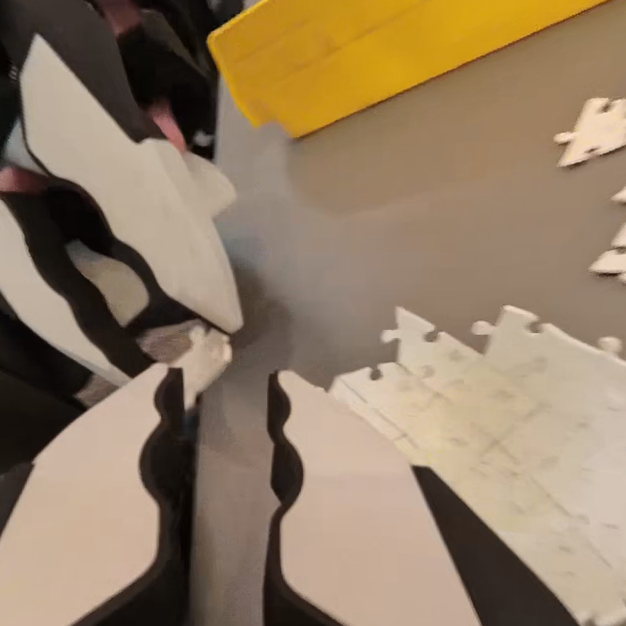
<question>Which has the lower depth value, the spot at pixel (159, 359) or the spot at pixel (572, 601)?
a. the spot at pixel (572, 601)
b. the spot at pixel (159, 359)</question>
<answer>a. the spot at pixel (572, 601)</answer>
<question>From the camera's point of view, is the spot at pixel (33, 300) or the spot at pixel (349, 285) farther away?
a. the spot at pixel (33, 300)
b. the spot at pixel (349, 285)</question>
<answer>b. the spot at pixel (349, 285)</answer>
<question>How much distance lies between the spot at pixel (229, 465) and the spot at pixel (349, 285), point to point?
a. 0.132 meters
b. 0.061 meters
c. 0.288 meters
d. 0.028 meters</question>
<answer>a. 0.132 meters</answer>
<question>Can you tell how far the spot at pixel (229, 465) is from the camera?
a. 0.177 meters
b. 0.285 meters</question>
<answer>b. 0.285 meters</answer>
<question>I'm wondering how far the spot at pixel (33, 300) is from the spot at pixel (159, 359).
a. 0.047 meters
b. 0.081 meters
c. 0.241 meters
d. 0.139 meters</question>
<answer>a. 0.047 meters</answer>
